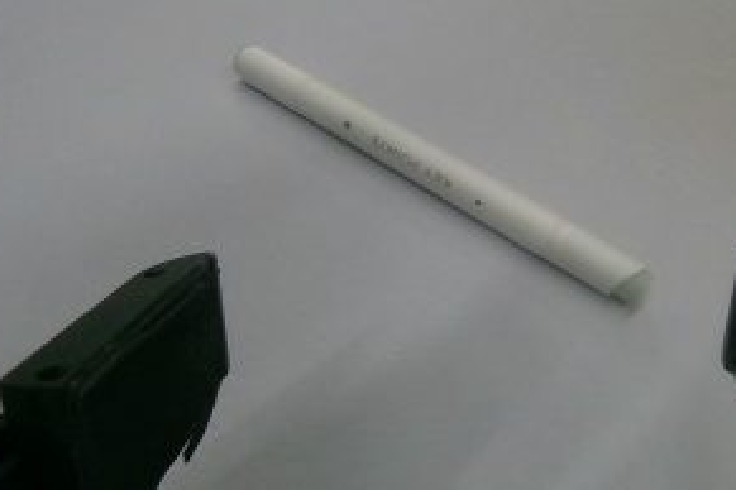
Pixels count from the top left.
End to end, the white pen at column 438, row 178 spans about 6 inches.
